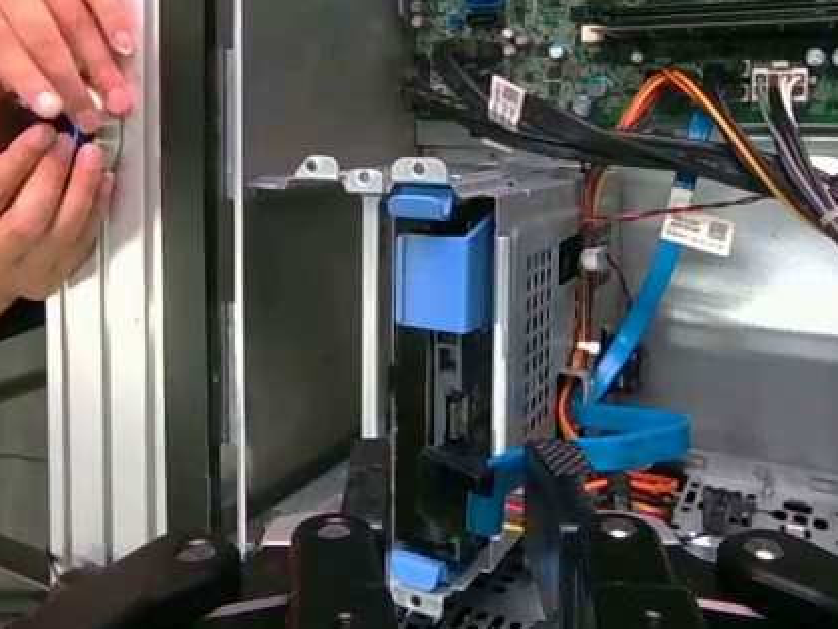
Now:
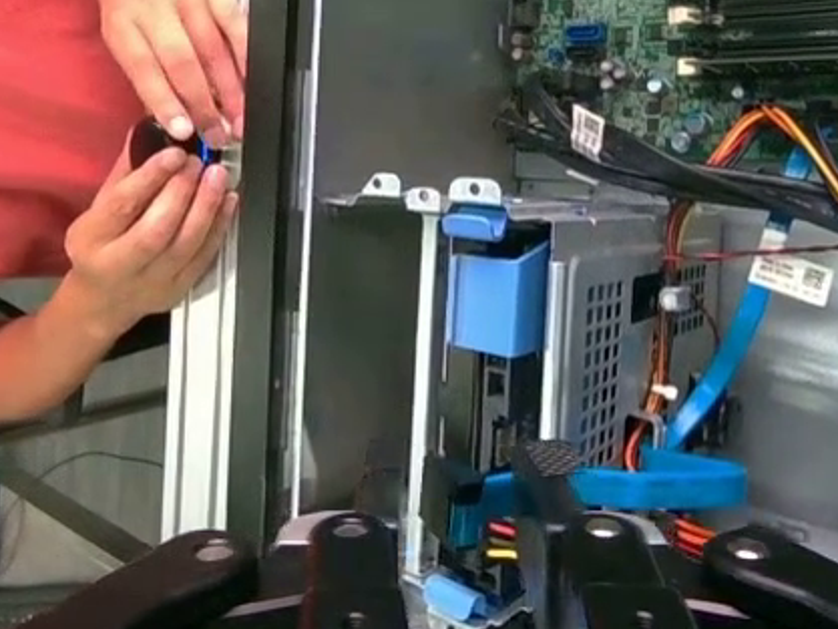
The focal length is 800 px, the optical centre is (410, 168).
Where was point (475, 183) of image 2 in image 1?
[419, 163]
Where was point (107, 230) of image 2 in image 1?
out of view
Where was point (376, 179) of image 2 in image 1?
[311, 162]
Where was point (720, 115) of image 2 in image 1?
[618, 79]
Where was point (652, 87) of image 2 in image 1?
[553, 53]
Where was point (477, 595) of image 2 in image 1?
[440, 564]
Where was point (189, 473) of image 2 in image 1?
[78, 467]
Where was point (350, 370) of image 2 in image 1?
[283, 355]
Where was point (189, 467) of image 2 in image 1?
[78, 460]
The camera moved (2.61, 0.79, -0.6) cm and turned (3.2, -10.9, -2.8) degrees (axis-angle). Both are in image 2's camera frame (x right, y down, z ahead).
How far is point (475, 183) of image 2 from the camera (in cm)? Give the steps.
Same point in image 1: (419, 163)
Lens distortion: small
Corrected for the turn = (419, 163) rotated by (-3.2, 10.9, 2.8) degrees = (573, 212)
Shift in x = 573 - 475 = 98 px
Pixels from centre = 573 - 410 = 163 px
Depth = (focal length · move right - pixels from centre · move ahead) / shift = (800 · 2.61 - 163 · (-0.6)) / 98 = (2088 - (-97.8)) / 98 = 2185.8 / 98 = 22.3 cm
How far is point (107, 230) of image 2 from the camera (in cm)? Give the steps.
Same point in image 1: out of view, so can't triangulate
Estimated depth ≈ 50.7 cm
